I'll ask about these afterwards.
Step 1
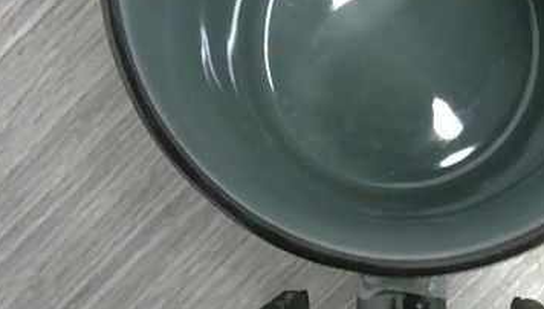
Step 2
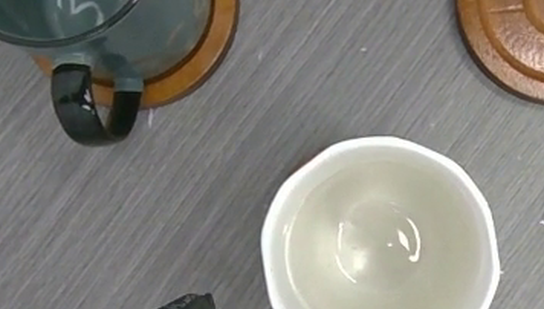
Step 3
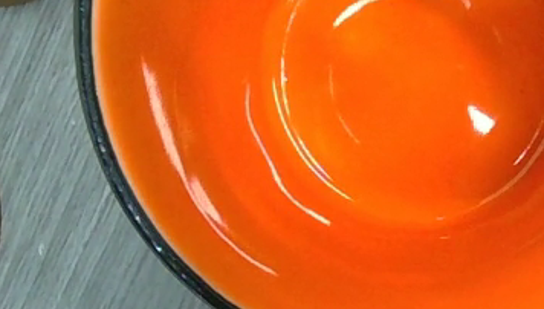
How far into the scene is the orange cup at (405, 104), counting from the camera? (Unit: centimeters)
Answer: around 11.9 centimeters
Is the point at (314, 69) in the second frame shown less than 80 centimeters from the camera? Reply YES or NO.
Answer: YES
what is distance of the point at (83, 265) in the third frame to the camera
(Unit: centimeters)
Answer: around 25.3 centimeters
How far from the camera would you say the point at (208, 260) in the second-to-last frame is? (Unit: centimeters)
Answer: around 35.5 centimeters
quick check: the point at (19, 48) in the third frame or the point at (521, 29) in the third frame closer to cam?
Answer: the point at (521, 29) in the third frame
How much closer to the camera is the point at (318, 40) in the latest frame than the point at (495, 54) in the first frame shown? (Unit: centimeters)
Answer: 4.7 centimeters
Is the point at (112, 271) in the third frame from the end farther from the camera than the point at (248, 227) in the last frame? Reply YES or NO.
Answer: YES
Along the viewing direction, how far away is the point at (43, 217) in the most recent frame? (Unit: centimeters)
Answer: around 25.6 centimeters
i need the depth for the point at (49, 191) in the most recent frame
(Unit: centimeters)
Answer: around 25.5 centimeters
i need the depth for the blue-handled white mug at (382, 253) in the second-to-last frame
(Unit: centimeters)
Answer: around 32.5 centimeters
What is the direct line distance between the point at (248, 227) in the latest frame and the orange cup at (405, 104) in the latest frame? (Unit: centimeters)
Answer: around 3.8 centimeters
